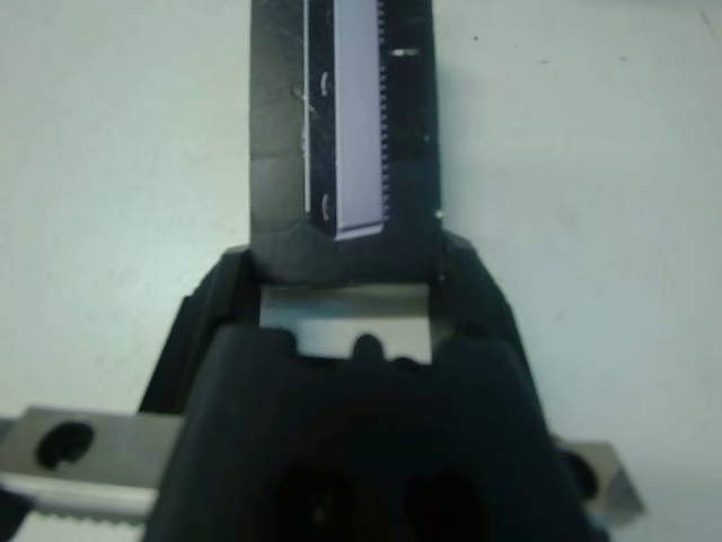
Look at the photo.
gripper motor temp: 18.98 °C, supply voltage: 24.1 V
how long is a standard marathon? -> About 42.2 km
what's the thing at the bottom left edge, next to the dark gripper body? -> It's a silvery metal rail with a dark round hole in it.
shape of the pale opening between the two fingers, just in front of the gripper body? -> Roughly rectangular
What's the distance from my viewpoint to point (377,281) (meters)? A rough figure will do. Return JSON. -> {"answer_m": 0.09}
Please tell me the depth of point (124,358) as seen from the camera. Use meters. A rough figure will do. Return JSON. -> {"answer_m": 0.11}
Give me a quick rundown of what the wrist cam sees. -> A black gripper reaches up from the bottom of the frame, with its two fingers at either side of the near end of a dark, flat-faced object. That object has a pale strip and a row of small teeth-like marks on its face. The surface around it is plain and whitish, and the near parts of the gripper are blurry.
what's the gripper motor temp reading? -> 18.98 °C
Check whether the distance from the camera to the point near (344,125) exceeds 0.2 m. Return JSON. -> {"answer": false}
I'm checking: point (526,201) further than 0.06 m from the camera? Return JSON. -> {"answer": true}
